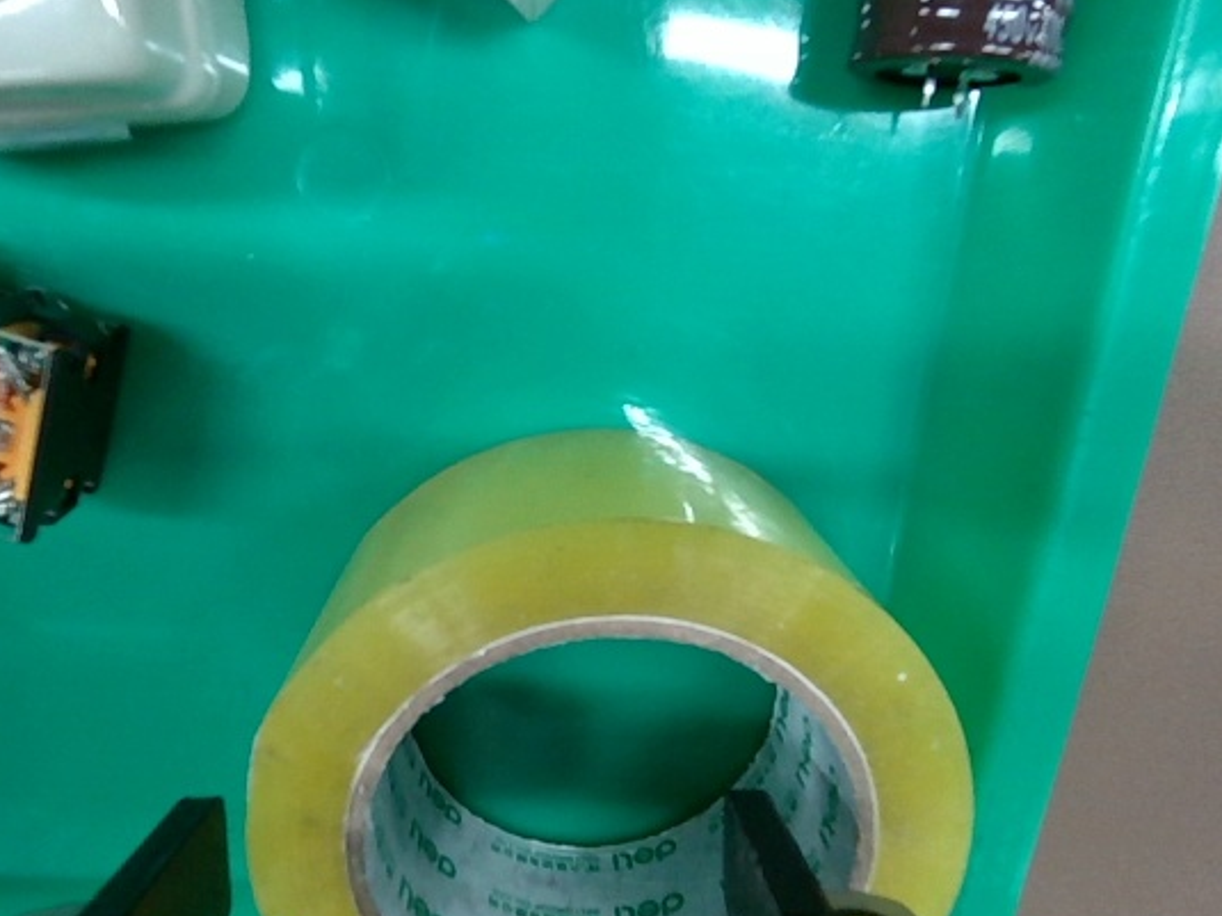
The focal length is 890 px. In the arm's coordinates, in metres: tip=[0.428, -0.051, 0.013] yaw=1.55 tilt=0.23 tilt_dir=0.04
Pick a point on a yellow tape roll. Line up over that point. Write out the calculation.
Yellow tape roll: at (403, 905)
Spot straight below the gripper: (482, 766)
Gap right in the picture ≈ -0.012 m
Gap up in the picture ≈ 0.000 m
Picture right, in the arm's axes = (cos(yaw), sin(yaw)) = (cos(1.55), sin(1.55)) = (0.021, 1.000)
Picture up, in the arm's axes = (-sin(yaw), cos(yaw)) = (-1.000, 0.021)
Move = gap right * picture right + gap up * picture up = -0.012 * (0.021, 1.000) + 0.000 * (-1.000, 0.021) = (0.000, -0.012) m
Target = tip + move = (0.428, -0.051) + (0.000, -0.012) = (0.428, -0.063) m
Length of the move = sqrt(0.000^2 + (-0.012)^2) = 0.012 m
Lined up before the move (within 0.02 m)? 0.012 < 0.02, so yes
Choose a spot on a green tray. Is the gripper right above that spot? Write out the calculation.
Green tray: at (469, 229)
Spot straight below the gripper: (482, 766)
Gap right in the picture ≈ 0.002 m
Gap up in the picture ≈ 0.104 m
Picture right, in the arm's axes = (cos(yaw), sin(yaw)) = (cos(1.55), sin(1.55)) = (0.021, 1.000)
Picture up, in the arm's axes = (-sin(yaw), cos(yaw)) = (-1.000, 0.021)
Move = gap right * picture right + gap up * picture up = 0.002 * (0.021, 1.000) + 0.104 * (-1.000, 0.021) = (-0.104, 0.004) m
Target = tip + move = (0.428, -0.051) + (-0.104, 0.004) = (0.324, -0.047) m
Length of the move = sqrt((-0.104)^2 + 0.004^2) = 0.104 m
Lined up (within 0.02 m)? 0.104 >= 0.02, so no
